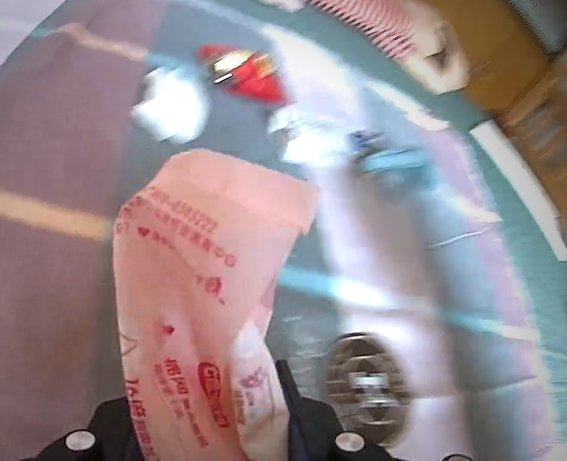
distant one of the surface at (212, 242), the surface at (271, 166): the surface at (271, 166)
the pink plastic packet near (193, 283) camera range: 3.5 inches
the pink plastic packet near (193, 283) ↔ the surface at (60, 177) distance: 6.0 inches
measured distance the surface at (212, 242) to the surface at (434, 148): 23.8 inches
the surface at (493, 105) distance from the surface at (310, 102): 64.9 inches
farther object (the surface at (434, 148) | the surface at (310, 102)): the surface at (434, 148)
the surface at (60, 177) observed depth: 7.5 inches
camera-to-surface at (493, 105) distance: 63.1 inches
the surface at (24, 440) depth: 4.2 inches
